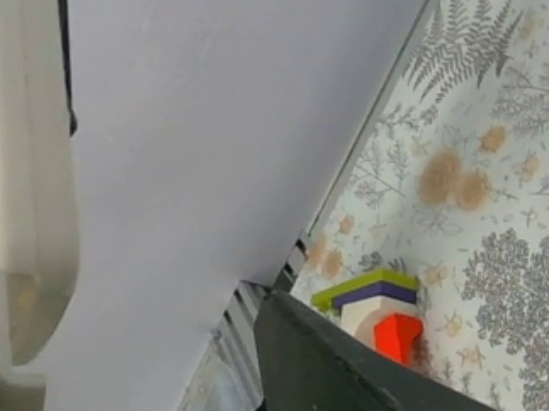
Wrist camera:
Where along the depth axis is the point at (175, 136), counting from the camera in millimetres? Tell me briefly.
Depth: 756 millimetres.
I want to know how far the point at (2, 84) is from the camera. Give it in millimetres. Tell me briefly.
I'd estimate 120 millimetres.
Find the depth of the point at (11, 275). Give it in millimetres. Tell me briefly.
Estimated at 112 millimetres.
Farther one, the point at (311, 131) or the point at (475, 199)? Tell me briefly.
Farther: the point at (311, 131)
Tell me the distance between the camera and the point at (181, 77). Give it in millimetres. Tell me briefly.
Maybe 731 millimetres.
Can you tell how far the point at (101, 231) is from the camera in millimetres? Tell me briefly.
Looks like 772 millimetres.
